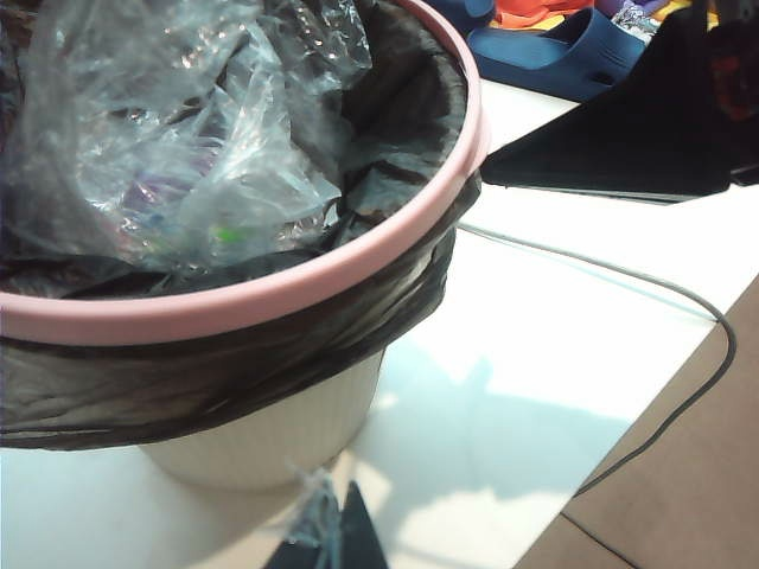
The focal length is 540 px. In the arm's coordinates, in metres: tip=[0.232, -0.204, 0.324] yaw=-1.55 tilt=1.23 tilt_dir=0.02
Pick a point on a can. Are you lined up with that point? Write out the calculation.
Can: at (274, 428)
Going straight down, the gripper lands: below the image
Gap right in the image: about -0.049 m
Gap up in the image: about 0.096 m
Image right, in the arm's axes = (cos(yaw), sin(yaw)) = (cos(-1.55), sin(-1.55)) = (0.021, -1.000)
Image up, in the arm's axes = (-sin(yaw), cos(yaw)) = (1.000, 0.021)
Move = gap right * image right + gap up * image up = -0.049 * (0.021, -1.000) + 0.096 * (1.000, 0.021) = (0.095, 0.051) m
New position = tip + move = (0.232, -0.204) + (0.095, 0.051) = (0.327, -0.153) m
Length of the move = sqrt(0.095^2 + 0.051^2) = 0.108 m
Lined up (within 0.02 m)? 0.108 >= 0.02, so no
